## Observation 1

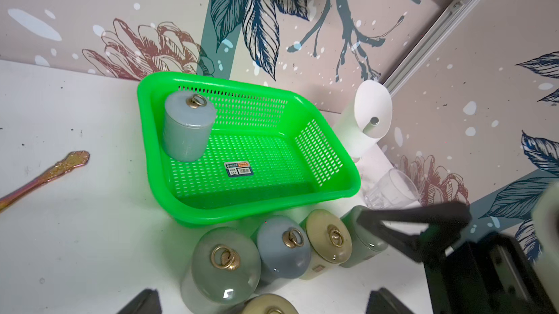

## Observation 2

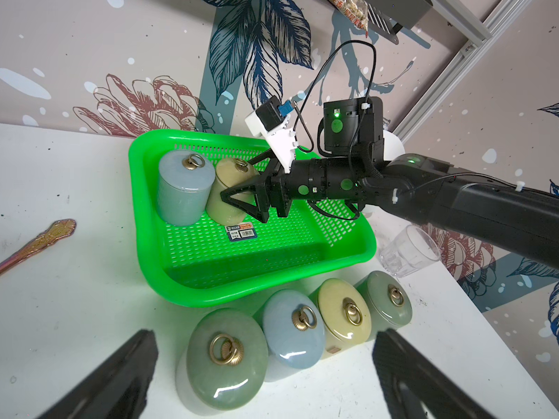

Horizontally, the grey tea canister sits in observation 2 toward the left.
